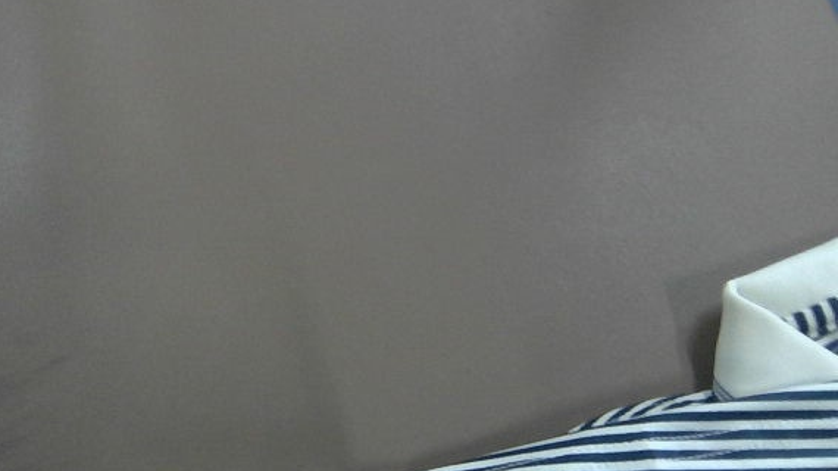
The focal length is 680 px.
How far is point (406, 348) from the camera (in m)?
0.259
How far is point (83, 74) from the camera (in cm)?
31.0
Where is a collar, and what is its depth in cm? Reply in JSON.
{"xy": [765, 355], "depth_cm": 24.1}
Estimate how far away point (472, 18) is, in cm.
30.9
